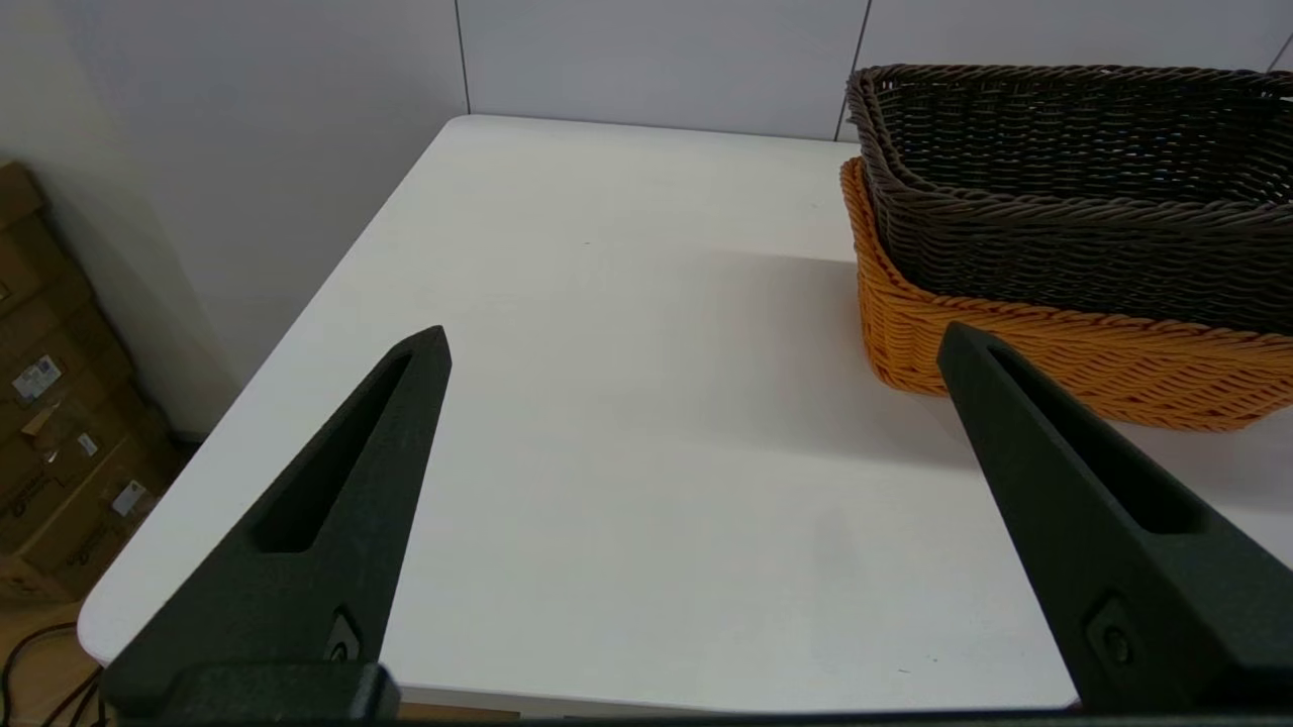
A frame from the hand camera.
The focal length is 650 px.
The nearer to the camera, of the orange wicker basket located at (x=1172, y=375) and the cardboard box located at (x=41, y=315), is the orange wicker basket.
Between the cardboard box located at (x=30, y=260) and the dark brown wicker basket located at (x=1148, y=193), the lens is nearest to the dark brown wicker basket.
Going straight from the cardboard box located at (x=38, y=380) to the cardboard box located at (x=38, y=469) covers thirteen centimetres.
